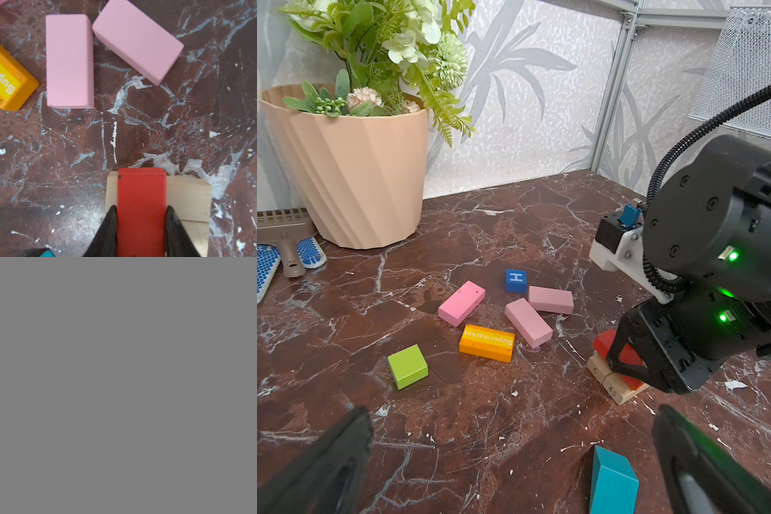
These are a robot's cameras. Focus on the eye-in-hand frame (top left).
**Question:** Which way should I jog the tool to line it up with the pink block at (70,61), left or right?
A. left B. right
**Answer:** A. left

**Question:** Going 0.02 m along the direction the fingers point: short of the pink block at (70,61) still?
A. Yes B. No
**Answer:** A. Yes

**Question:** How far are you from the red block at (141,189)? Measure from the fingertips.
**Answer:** 20 mm

